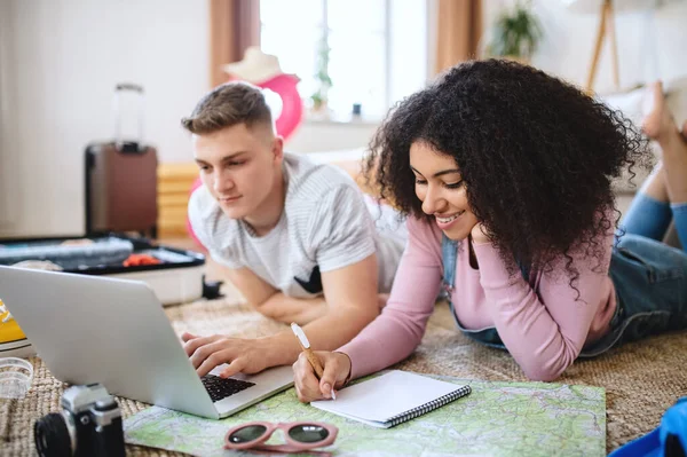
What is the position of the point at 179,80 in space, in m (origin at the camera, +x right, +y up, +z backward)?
(-1.03, 0.92, -3.95)

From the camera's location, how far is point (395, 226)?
166 centimetres

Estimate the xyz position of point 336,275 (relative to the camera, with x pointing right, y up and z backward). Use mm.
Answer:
(-16, -98, -1321)

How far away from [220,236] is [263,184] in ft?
0.76

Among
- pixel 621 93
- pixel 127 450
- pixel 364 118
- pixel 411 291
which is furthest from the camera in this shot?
pixel 364 118

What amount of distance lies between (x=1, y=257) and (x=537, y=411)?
1496 mm

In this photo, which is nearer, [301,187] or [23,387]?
[23,387]

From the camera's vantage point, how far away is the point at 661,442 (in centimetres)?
68

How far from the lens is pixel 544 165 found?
0.92m

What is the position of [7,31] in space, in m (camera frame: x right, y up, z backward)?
(-1.86, 1.09, -3.50)

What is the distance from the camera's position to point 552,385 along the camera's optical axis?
1.00 meters

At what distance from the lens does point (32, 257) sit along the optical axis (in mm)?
1789

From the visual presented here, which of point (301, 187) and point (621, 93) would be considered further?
point (621, 93)

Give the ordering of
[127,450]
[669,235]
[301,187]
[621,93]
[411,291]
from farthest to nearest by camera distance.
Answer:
1. [621,93]
2. [669,235]
3. [301,187]
4. [411,291]
5. [127,450]

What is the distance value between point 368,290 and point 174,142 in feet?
9.77

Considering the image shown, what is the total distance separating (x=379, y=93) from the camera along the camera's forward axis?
15.3ft

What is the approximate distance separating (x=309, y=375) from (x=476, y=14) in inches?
162

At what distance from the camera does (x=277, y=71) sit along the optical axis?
268 cm

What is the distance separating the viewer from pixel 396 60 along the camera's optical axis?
15.3ft

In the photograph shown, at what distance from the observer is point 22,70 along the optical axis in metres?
3.56

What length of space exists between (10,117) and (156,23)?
1.01m

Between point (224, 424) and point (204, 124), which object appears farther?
point (204, 124)

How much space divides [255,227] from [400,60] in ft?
11.5
